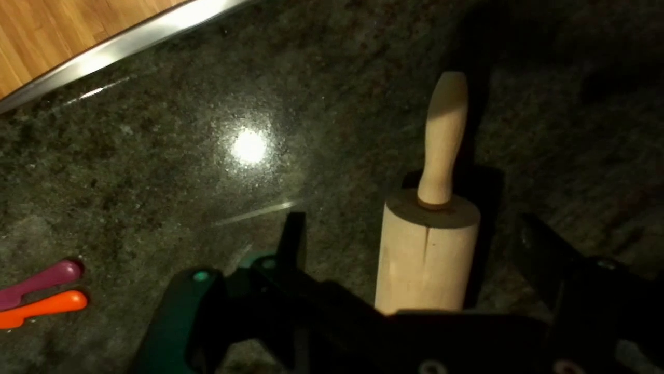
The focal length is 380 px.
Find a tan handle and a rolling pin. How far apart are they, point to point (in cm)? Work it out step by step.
Tan handle: pixel (448, 105), depth ≈ 24.0 cm
Rolling pin: pixel (429, 217), depth ≈ 24.3 cm
Gap in the image plane ≈ 7.1 cm
Depth gap = 24.3 - 24.0 = 0.3 cm
Distance = √(gap in the image plane² + depth gap²) = √(7.1² + 0.3²) = 7.1 cm
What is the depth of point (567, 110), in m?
0.251
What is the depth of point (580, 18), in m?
0.229
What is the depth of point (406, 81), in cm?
25.9
